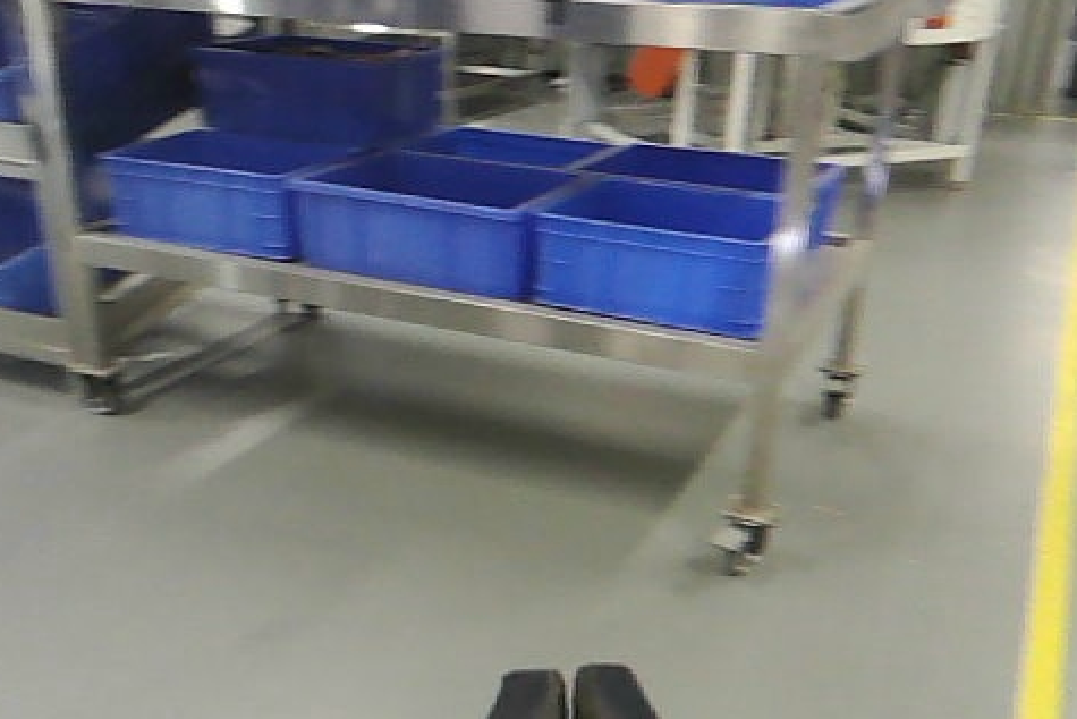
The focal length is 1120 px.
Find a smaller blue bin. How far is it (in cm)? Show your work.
Location: (543, 148)
Opposite edges: (426, 138), (595, 157)
Size in the image = sqrt((595 - 426)^2 + (157 - 138)^2) = 170 px
True size ≈ 40.2 cm
Depth = focal length * true size / size in the image = 1120 * 40.2 / 170 = 264.8 cm
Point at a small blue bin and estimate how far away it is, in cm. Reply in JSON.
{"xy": [425, 221], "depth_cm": 202.8}
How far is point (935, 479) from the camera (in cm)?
229.5
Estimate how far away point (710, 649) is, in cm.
175.0
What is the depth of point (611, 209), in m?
2.22
